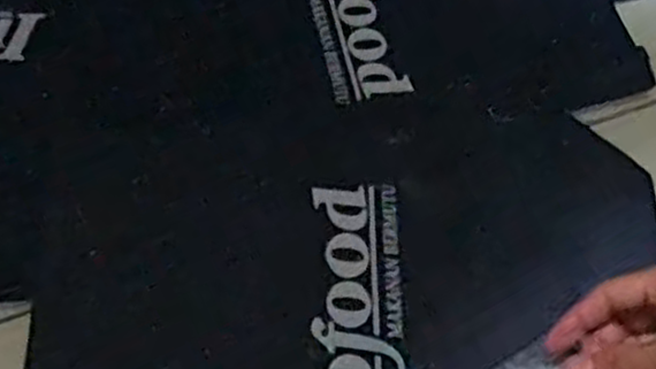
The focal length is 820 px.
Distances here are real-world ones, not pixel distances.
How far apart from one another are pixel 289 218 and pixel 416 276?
0.090m

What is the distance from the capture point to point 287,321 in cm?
52.2

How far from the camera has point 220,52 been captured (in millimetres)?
598

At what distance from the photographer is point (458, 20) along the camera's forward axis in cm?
61.3

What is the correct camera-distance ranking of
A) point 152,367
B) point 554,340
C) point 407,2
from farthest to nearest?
1. point 407,2
2. point 152,367
3. point 554,340

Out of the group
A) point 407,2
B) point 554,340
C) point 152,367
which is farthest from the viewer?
point 407,2

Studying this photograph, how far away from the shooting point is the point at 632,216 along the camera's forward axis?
538 millimetres

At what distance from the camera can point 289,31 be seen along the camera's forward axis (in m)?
0.609

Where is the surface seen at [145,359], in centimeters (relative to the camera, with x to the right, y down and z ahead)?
(-10.5, 10.1, 51.2)

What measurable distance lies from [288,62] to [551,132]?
195 mm

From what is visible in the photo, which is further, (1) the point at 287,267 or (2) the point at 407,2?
(2) the point at 407,2

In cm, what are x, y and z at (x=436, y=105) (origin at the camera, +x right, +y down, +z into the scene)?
(7.8, -5.7, 57.8)

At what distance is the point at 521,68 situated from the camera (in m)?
0.594

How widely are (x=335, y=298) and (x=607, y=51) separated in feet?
0.909

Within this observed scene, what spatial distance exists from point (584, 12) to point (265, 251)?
304 millimetres

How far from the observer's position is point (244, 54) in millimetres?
598

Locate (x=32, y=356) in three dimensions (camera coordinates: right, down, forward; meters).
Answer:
(-0.171, 0.100, 0.520)

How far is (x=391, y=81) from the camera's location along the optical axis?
1.935 feet

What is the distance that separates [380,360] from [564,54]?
265 millimetres

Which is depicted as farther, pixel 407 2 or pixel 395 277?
pixel 407 2

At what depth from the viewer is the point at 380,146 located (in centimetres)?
56.1

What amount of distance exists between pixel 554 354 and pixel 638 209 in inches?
5.54
